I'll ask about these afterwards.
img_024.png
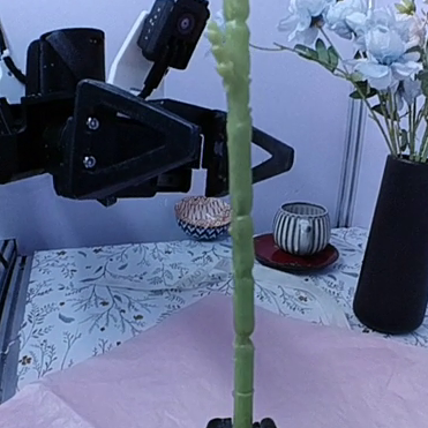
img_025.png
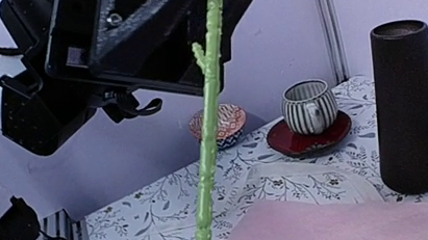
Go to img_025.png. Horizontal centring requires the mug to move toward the left.
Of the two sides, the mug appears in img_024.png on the right.
